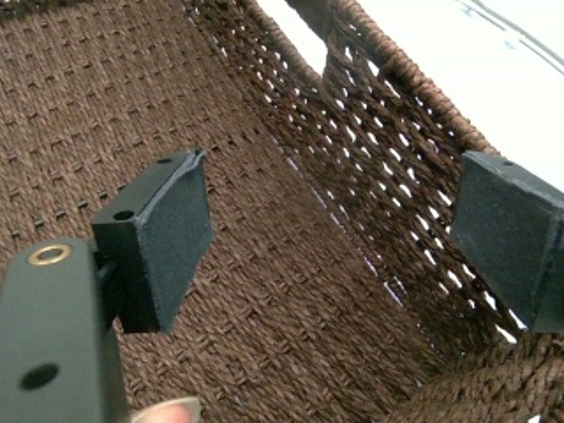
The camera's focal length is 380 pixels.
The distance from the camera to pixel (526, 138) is 283 mm.
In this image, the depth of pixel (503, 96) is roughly 302 mm.
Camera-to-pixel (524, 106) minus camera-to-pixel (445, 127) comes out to 169 mm.
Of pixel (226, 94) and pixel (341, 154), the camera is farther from pixel (226, 94).
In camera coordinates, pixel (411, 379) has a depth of 196 mm.
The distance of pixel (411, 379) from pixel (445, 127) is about 136 mm.
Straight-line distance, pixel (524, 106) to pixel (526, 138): 34 mm.
